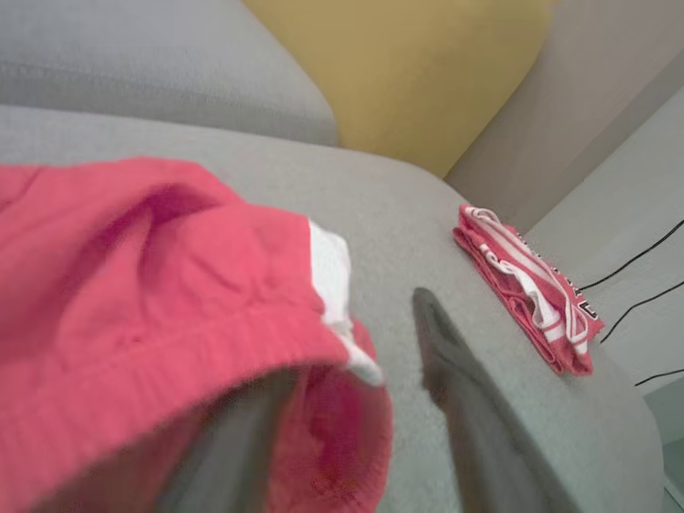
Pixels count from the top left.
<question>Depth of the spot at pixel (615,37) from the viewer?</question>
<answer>The depth is 584mm.</answer>
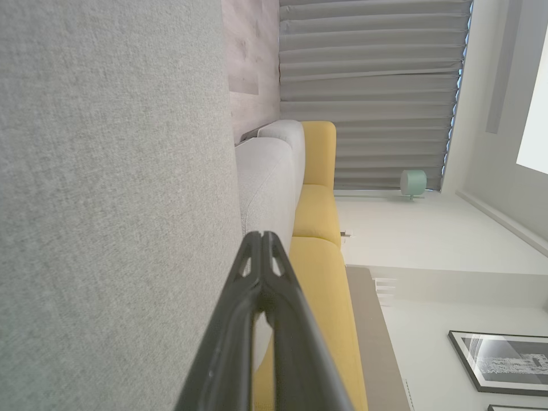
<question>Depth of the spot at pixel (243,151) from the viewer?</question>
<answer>The depth is 1132mm.</answer>
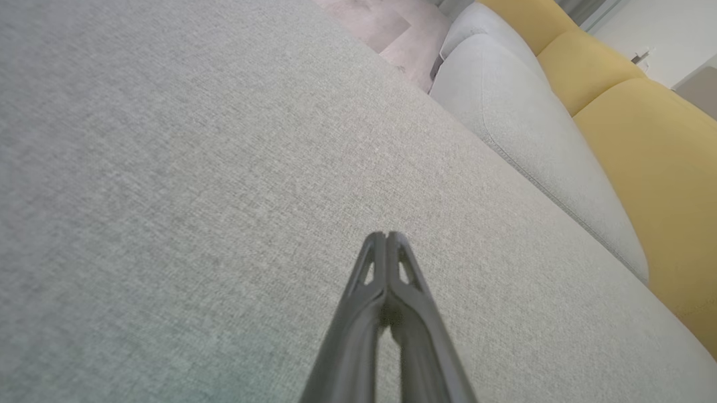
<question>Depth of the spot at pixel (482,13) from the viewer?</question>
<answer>The depth is 1894mm.</answer>
